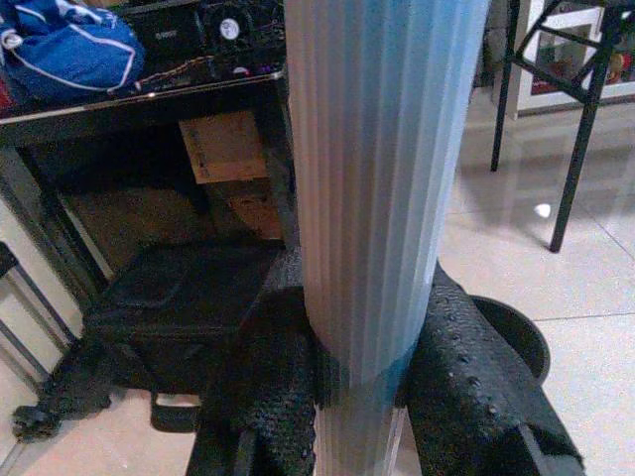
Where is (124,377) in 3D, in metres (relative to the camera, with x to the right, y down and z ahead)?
(-0.506, 0.367, 1.051)

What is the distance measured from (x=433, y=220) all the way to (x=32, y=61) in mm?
1094

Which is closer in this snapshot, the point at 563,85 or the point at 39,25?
the point at 39,25

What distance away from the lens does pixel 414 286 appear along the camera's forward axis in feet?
0.19

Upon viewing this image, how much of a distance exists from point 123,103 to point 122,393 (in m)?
0.75

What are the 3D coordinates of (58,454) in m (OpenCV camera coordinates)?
(-0.629, 0.527, 0.978)

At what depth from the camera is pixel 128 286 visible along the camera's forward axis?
108.7 cm

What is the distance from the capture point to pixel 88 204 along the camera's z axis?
4.042 feet

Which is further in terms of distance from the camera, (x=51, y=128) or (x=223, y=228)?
(x=223, y=228)

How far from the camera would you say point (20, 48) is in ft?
2.87

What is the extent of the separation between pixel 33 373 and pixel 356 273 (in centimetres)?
127.7

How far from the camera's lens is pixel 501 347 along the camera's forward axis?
69mm

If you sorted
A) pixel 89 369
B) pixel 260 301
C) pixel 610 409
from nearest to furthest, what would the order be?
pixel 260 301
pixel 610 409
pixel 89 369

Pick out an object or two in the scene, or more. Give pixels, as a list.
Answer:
- ribbed handle (378,199)

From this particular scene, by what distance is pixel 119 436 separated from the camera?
3.245ft

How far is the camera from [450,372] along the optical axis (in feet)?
0.20

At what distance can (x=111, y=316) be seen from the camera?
3.276 feet

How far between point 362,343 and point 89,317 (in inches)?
44.02
